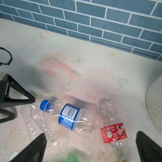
left or right for the blue-label bottle near x=70, y=117
Format: JSON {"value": "left"}
Compared with the jaws, is the red-label bottle near x=112, y=132 on the left or the right? Format: JSON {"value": "right"}
Guess how far the red-label bottle near x=112, y=132 is from the lens. In centimetres, please. Format: JSON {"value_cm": 20.9}
gripper pushed 20 cm where it points... still short of the blue-label bottle near x=70, y=117? Format: JSON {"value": false}
